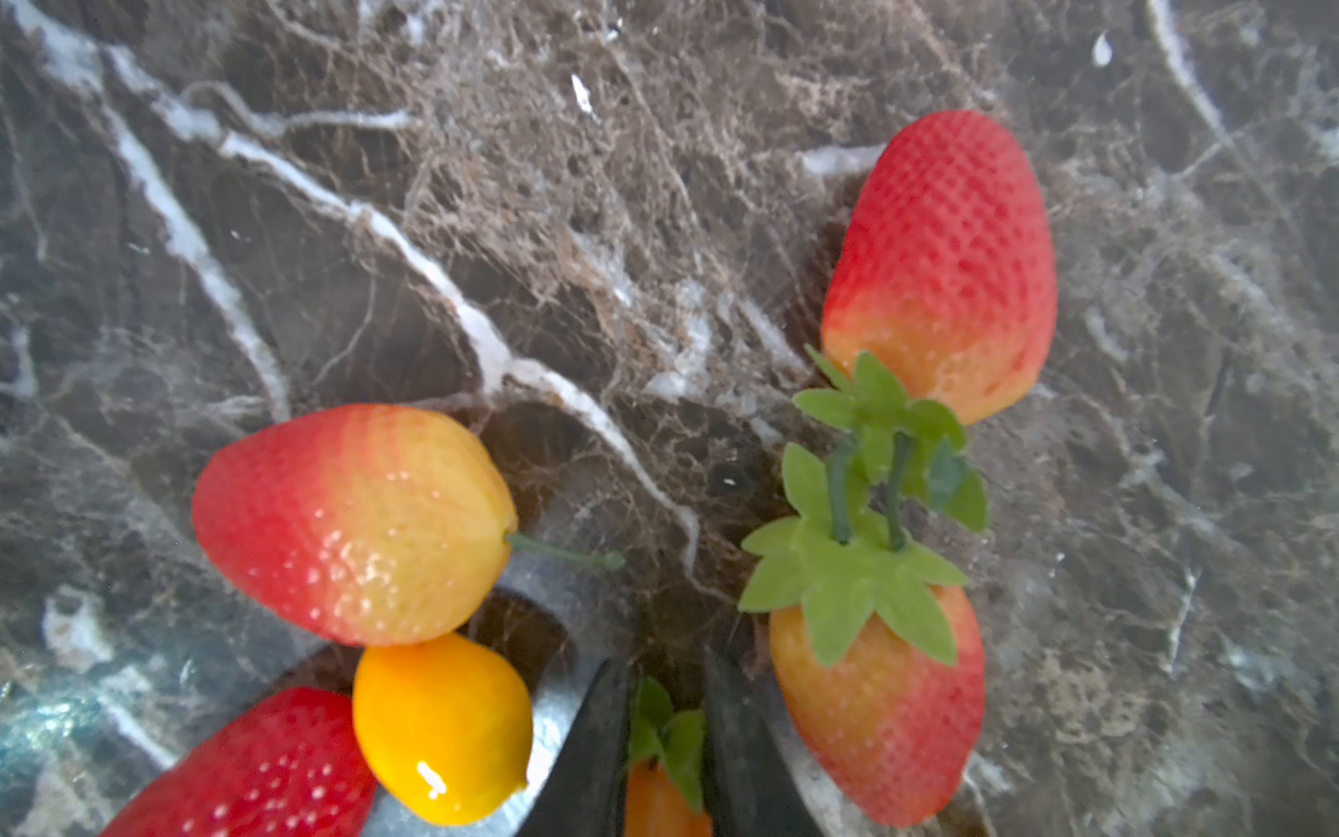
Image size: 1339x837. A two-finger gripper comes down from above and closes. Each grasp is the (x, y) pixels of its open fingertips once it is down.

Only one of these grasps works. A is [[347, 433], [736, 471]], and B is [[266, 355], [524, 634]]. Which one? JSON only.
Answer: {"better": "B", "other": "finger_hits_object"}

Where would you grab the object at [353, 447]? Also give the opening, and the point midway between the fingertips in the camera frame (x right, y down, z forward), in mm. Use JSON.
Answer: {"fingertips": [[383, 660], [414, 341]], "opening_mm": 61, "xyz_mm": [-55, 17, 95]}

